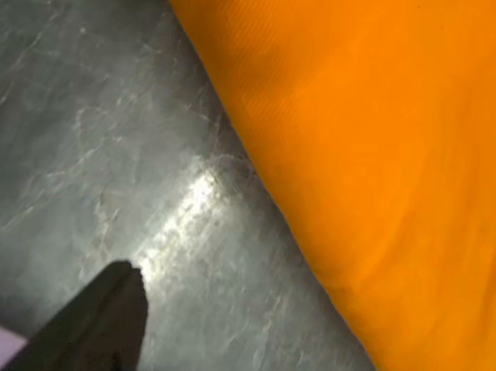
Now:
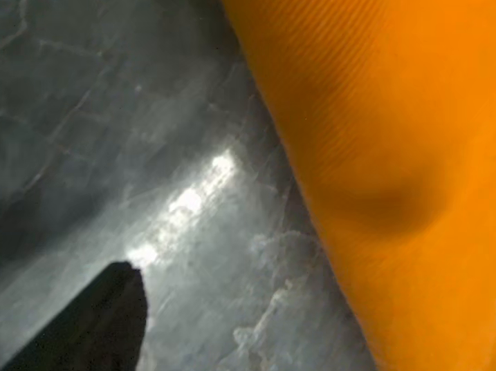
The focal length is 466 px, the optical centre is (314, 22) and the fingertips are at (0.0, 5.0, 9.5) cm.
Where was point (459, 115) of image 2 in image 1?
[333, 22]
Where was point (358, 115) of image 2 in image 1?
[248, 18]
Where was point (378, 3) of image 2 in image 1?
out of view
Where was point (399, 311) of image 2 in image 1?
[307, 188]
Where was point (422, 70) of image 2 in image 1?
out of view
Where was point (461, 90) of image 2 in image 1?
[331, 5]
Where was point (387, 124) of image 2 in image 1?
[271, 24]
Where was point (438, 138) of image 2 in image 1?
[316, 38]
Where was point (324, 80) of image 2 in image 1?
out of view
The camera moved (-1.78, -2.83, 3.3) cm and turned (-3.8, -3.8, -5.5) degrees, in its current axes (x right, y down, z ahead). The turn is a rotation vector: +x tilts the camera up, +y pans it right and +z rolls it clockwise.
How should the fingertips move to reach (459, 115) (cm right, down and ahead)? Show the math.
Match in image 1: (333, 22)
Lens distortion: small
Corrected for the turn = (333, 22) rotated by (3.8, 3.8, 5.5) degrees = (366, -6)
Shift in y = -6 - 115 = -121 px
Pixels from centre = -6 - 22 = -28 px
Depth = (focal length · move down - pixels from centre · move ahead) / shift = (466 · (-2.83) - (-28) · 3.3) / (-121) = (-1318.78 - (-92.4)) / (-121) = -1226.38 / (-121) = 10.1 cm
Right of the camera = (x - centre x) · depth / focal length = (459 - 314) · 10.1 / 466 = 3.1 cm
Down from the camera = (y - centre y) · depth / focal length = (115 - 22) · 10.1 / 466 = 2.0 cm
Offset = (right, down, depth) - fingertips = (3.1, 2.0, 10.1) - (0.0, 5.0, 9.5) = (3.1, -3.0, 0.6) cm
Between the fingers? no
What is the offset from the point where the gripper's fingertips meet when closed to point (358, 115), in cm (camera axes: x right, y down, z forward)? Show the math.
Match in image 1: (248, 18)
Lens distortion: small
Corrected for the turn = (248, 18) rotated by (3.8, 3.8, 5.5) degrees = (281, -18)
Shift in y = -18 - 115 = -133 px
Pixels from centre = -18 - 22 = -40 px
Depth = (focal length · move down - pixels from centre · move ahead) / shift = (466 · (-2.83) - (-40) · 3.3) / (-133) = (-1318.78 - (-132)) / (-133) = -1186.78 / (-133) = 8.9 cm
Right of the camera = (x - centre x) · depth / focal length = (358 - 314) · 8.9 / 466 = 0.8 cm
Down from the camera = (y - centre y) · depth / focal length = (115 - 22) · 8.9 / 466 = 1.8 cm
Offset = (right, down, depth) - fingertips = (0.8, 1.8, 8.9) - (0.0, 5.0, 9.5) = (0.8, -3.2, -0.6) cm
Between the fingers? no
